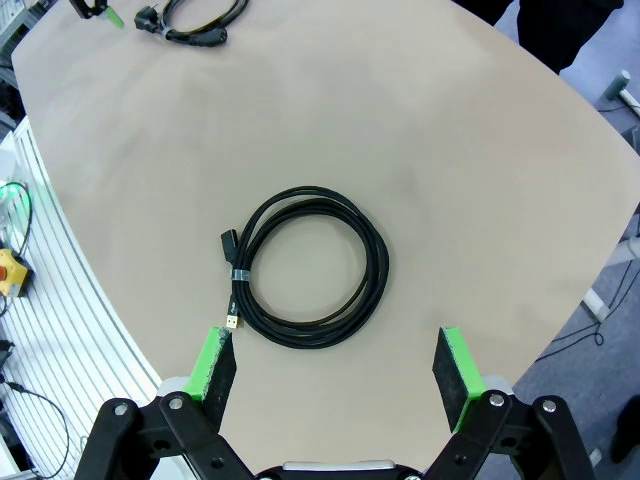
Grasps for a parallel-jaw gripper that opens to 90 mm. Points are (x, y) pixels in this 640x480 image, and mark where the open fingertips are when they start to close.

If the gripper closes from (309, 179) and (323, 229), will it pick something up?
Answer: Yes

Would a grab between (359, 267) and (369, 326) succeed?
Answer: No

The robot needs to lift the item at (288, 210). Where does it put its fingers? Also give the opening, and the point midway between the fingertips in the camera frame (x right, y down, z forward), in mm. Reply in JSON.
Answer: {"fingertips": [[285, 180], [294, 234]], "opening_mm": 60, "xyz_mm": [-33, -44, 370]}

